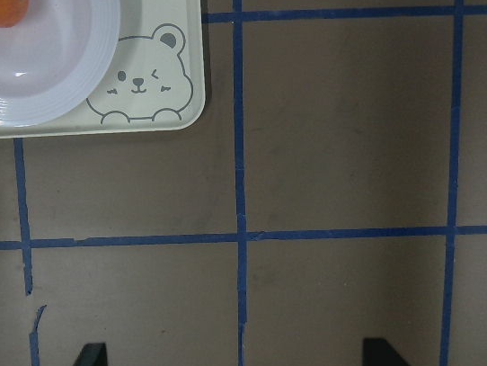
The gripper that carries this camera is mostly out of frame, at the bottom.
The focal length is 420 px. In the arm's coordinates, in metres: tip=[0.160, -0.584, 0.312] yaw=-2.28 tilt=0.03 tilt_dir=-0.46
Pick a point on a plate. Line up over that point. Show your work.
Plate: at (47, 72)
Where the gripper would land: (215, 233)
Error right in the picture ~ -0.178 m
Error up in the picture ~ 0.180 m
Picture right, in the arm's axes = (cos(yaw), sin(yaw)) = (cos(-2.28), sin(-2.28)) = (-0.651, -0.759)
Picture up, in the arm's axes = (-sin(yaw), cos(yaw)) = (0.759, -0.651)
Move = error right * picture right + error up * picture up = -0.178 * (-0.651, -0.759) + 0.180 * (0.759, -0.651) = (0.252, 0.018) m
Target = tip + move = (0.160, -0.584) + (0.252, 0.018) = (0.412, -0.566) m
Length of the move = sqrt(0.252**2 + 0.018**2) = 0.253 m
Already lined up (within 0.02 m)? 0.253 >= 0.02, so no
